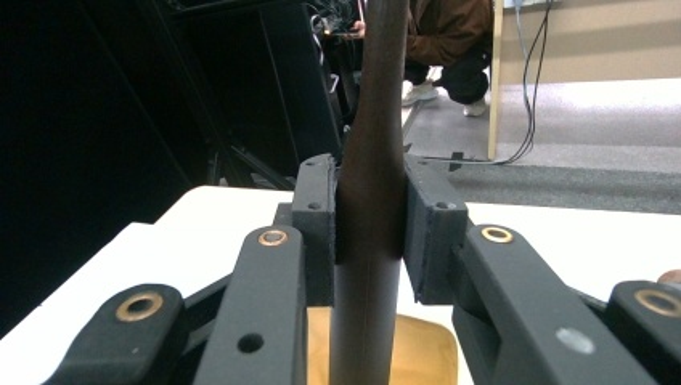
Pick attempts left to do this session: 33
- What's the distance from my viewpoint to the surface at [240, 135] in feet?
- 4.5 feet
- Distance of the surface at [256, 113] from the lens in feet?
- 4.2 feet
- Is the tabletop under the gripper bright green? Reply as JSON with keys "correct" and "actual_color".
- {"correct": false, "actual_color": "white"}
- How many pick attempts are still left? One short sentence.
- There are 33 pick attempts left this session.
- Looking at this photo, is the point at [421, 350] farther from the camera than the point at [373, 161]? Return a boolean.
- True
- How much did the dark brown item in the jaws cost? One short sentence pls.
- I can't tell its cost from a photo.
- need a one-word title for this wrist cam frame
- Grasp
